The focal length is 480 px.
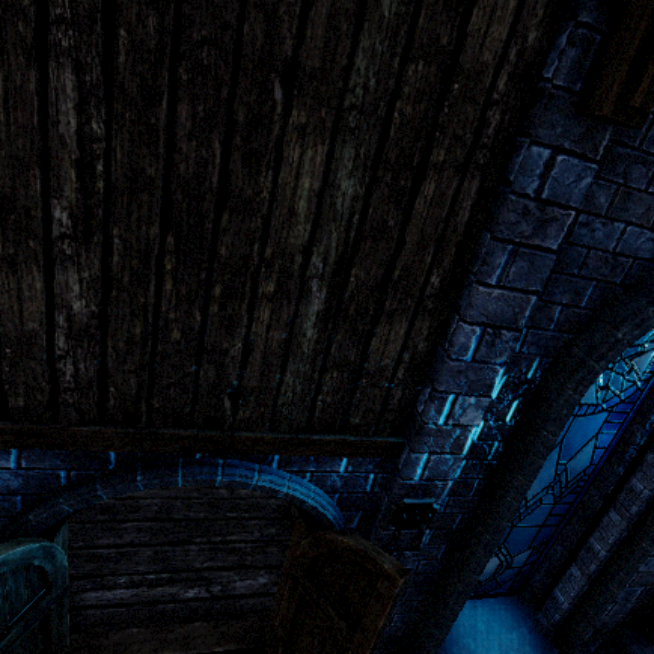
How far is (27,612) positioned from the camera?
9.84 ft

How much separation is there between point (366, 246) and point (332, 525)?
1992 mm

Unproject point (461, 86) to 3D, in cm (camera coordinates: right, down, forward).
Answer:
(63, -110, 223)

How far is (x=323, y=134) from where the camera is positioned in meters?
2.23

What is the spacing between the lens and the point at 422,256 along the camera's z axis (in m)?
2.60

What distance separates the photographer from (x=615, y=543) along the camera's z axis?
13.7 ft

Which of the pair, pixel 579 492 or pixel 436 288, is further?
pixel 579 492

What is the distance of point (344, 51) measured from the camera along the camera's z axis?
2094 mm

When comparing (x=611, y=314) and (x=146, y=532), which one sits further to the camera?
(x=146, y=532)

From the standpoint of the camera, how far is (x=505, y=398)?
3.12 meters

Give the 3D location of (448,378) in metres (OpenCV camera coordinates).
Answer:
(0.74, 0.32, 2.86)

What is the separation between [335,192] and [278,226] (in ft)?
1.06

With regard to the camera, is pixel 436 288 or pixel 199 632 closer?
pixel 436 288

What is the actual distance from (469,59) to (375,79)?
443mm

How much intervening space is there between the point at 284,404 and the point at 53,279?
132 centimetres

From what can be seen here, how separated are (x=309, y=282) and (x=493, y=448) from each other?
1856 mm

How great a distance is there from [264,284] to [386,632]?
11.6ft

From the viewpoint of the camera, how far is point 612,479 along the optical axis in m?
4.28

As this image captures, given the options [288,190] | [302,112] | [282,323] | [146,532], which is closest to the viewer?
[302,112]

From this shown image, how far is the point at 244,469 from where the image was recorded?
3.04 metres

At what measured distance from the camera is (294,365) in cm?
278

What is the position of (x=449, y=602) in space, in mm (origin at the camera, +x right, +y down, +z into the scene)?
(1021, 2271, 3792)

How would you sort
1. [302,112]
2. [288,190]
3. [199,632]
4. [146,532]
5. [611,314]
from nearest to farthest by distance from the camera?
[302,112]
[288,190]
[611,314]
[199,632]
[146,532]
